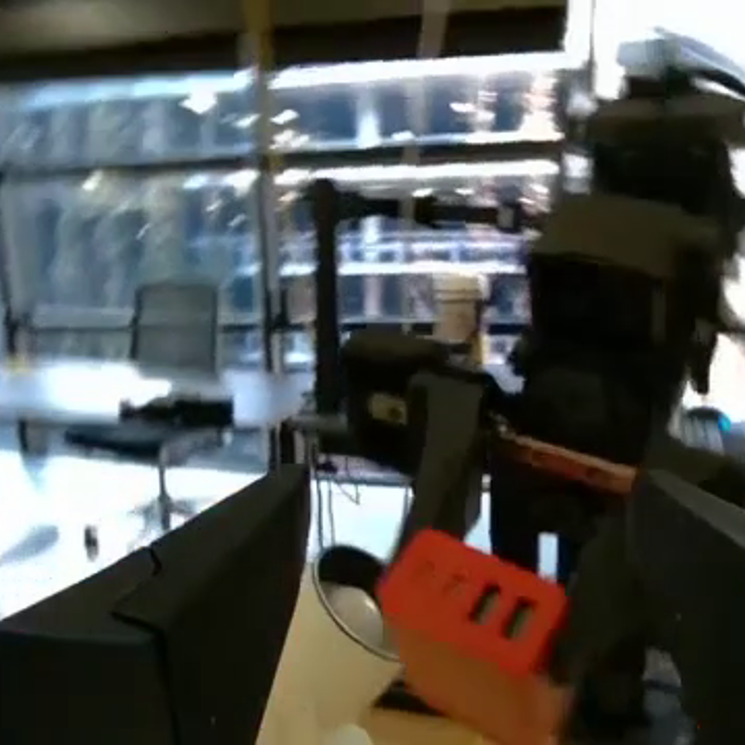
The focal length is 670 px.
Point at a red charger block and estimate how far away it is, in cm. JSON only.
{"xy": [470, 609], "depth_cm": 17.4}
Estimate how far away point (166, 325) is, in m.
3.103
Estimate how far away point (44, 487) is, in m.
3.478
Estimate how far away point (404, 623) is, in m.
0.175
